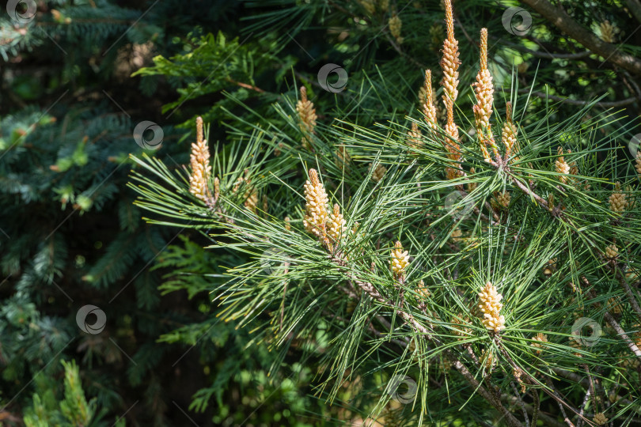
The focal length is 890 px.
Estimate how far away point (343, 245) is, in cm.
66.5
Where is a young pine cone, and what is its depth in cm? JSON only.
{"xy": [199, 165], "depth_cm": 73.4}
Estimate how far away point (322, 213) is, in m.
0.64
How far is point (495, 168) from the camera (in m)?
0.64
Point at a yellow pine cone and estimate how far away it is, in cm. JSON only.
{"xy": [483, 88], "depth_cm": 63.3}
